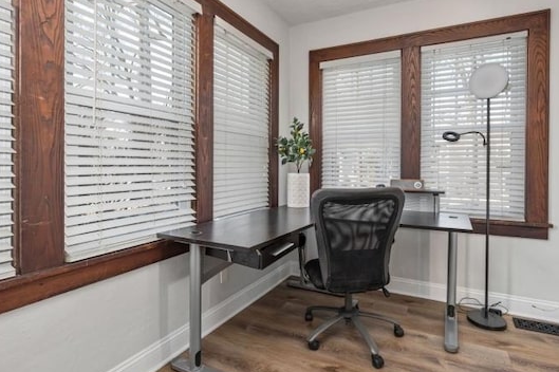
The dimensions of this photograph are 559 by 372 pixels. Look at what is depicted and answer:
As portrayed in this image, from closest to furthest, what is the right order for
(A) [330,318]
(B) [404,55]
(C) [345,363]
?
(C) [345,363] → (A) [330,318] → (B) [404,55]

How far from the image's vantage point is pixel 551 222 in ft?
7.42

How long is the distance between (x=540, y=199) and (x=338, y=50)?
7.16 ft

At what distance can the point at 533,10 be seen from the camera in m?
2.20

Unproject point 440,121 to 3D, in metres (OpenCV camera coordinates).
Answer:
(1.42, -0.58, 2.61)

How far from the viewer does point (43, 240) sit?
140cm

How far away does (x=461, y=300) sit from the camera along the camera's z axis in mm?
2574

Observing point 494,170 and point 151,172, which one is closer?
point 151,172

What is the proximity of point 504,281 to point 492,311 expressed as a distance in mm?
262

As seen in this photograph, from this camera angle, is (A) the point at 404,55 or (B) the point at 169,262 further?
(A) the point at 404,55

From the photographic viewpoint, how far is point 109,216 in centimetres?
167

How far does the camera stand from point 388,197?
178cm

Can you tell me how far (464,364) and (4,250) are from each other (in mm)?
2365

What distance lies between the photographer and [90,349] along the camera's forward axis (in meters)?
1.58

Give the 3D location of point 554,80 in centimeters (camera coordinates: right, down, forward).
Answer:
(209, -80, 217)

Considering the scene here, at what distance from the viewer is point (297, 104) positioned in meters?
3.28

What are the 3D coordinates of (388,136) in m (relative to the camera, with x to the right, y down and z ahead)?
(1.04, -0.47, 2.85)

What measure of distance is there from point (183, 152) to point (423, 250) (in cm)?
220

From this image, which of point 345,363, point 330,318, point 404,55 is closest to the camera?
point 345,363

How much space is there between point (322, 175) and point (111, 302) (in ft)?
6.97

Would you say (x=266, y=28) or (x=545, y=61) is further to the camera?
(x=266, y=28)

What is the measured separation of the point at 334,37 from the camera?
9.95 feet

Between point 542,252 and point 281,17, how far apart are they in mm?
3109
